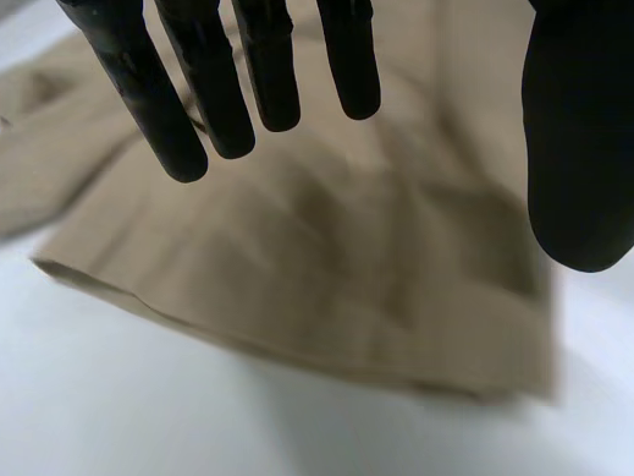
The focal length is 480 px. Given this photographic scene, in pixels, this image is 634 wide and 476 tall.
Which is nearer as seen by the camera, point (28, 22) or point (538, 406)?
point (538, 406)

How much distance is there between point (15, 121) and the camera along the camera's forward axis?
414 mm

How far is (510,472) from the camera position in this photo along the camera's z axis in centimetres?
15.2

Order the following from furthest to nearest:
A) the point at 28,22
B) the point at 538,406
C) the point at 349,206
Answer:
1. the point at 28,22
2. the point at 349,206
3. the point at 538,406

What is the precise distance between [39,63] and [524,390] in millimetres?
518

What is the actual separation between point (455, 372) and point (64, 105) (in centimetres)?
37.5

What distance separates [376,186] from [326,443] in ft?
0.396

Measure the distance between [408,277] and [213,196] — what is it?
0.399ft

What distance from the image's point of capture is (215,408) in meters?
0.191

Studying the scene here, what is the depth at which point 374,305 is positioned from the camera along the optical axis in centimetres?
19.9

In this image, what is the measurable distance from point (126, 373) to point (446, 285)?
0.142 meters

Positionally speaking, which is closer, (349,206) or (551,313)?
(551,313)

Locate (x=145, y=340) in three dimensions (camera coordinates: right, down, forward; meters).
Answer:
(-0.076, 0.046, 0.219)

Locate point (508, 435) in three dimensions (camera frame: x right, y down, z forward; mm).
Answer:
(65, 67, 159)

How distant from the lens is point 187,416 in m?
0.192

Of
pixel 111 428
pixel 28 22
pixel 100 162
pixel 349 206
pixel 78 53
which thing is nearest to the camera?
pixel 111 428

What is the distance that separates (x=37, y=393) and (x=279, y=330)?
11.5 centimetres

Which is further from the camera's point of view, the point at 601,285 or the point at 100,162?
the point at 100,162

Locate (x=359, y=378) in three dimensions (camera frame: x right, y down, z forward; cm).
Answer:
(1.6, 5.4, 18.2)

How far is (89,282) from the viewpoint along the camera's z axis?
0.253m

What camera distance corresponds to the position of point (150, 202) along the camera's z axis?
0.277m

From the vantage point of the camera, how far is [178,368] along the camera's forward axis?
0.206 meters

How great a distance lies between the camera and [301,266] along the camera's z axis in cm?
22.2
